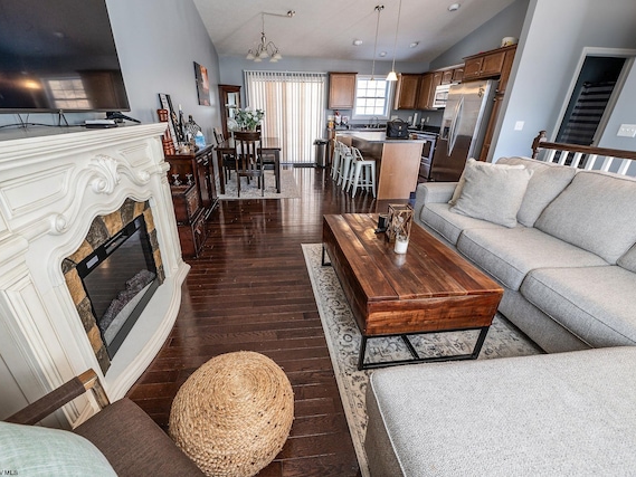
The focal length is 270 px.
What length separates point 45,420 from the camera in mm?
967

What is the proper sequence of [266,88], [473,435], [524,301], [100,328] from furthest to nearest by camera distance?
1. [266,88]
2. [524,301]
3. [100,328]
4. [473,435]

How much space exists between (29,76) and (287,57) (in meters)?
6.44

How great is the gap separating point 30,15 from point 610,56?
18.9 feet

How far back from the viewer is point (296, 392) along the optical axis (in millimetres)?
1390

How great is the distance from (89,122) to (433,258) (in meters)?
2.10

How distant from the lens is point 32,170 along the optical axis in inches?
35.0

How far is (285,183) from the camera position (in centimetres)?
537

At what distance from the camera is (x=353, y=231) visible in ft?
6.63

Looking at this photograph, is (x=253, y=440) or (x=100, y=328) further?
(x=100, y=328)

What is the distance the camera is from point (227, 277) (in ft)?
7.57

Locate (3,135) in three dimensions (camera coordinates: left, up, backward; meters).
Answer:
(1.10, 0.36, -0.90)

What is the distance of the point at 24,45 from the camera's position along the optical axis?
104 centimetres

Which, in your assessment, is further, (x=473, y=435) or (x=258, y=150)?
(x=258, y=150)

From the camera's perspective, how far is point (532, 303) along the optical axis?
167cm

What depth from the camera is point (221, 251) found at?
8.96 ft

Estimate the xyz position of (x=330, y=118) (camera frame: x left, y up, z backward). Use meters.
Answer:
(-0.28, 3.06, -7.07)

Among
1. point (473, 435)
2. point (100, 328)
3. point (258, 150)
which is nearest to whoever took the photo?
point (473, 435)

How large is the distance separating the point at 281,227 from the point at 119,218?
1.99m

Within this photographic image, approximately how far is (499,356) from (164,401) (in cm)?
185

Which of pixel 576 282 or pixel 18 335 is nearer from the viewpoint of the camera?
pixel 18 335

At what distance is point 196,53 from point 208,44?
1.22m

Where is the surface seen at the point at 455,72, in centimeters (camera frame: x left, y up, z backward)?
(-262, 321, -546)
